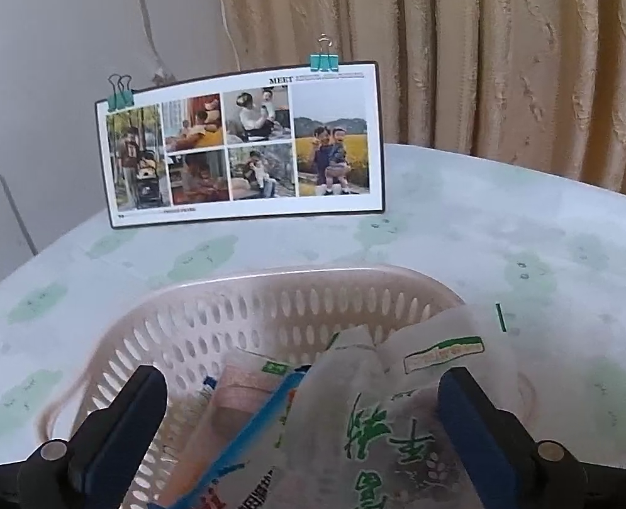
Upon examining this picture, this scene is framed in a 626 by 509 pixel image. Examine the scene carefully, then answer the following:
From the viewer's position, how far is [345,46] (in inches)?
31.62

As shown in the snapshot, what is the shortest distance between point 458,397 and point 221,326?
0.128 metres

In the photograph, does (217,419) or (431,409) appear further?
(217,419)

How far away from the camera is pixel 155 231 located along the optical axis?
0.377 m

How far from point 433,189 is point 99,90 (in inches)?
31.34

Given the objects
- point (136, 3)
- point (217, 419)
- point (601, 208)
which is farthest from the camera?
point (136, 3)

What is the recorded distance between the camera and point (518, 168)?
14.13 inches

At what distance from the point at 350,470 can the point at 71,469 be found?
0.265 feet

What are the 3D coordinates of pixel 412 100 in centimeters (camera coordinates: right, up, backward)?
(22.4, 34.4, -80.0)

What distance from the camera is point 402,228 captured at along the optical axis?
341mm

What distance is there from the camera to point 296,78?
1.086 feet

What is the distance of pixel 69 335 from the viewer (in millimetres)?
256

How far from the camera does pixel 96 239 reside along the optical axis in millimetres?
376

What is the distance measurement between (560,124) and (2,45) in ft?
3.880

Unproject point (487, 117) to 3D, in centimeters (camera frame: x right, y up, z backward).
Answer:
(35.9, 28.1, -70.1)

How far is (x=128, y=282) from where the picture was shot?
30.6 centimetres

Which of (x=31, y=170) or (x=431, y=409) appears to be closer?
(x=431, y=409)
